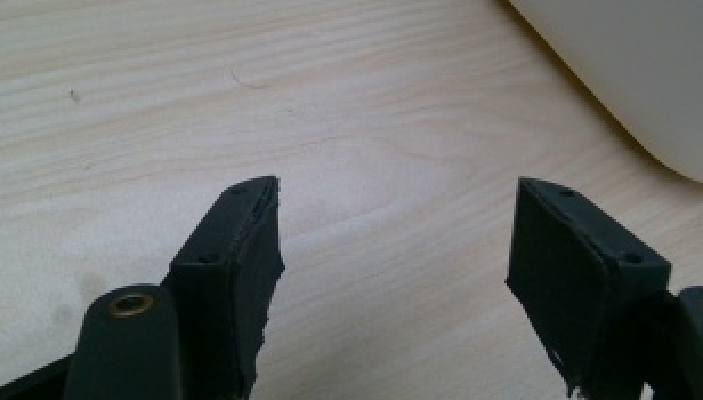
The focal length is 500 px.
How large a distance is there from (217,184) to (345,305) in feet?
0.175

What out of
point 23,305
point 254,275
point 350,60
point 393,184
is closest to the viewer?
point 254,275

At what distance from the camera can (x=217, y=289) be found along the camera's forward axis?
0.240ft

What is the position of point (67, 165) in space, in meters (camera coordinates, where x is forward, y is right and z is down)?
(0.148, -0.085, -0.010)

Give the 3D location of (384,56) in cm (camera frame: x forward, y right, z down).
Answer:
(18.6, 1.2, -5.4)

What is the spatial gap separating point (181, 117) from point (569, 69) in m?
0.147

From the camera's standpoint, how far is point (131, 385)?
0.186ft

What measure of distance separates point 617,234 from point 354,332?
76mm

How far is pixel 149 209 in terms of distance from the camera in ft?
0.474

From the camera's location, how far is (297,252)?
0.143m

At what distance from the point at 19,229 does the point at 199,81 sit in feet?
0.234

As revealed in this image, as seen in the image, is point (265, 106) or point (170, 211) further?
point (265, 106)

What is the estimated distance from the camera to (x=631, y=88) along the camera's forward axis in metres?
0.161

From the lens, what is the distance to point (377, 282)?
0.141 metres

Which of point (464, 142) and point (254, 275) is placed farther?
point (464, 142)

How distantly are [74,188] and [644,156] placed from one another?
0.622 ft

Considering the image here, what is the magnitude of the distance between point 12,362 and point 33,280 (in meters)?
0.021

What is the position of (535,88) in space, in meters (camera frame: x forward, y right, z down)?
(0.187, 0.070, -0.043)

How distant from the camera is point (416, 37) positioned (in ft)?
0.633

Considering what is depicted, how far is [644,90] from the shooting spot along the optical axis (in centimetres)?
15.7

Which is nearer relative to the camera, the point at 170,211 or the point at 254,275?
the point at 254,275

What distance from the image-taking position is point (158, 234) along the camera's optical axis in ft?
0.463

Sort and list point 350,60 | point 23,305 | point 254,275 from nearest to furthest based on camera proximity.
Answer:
point 254,275 < point 23,305 < point 350,60
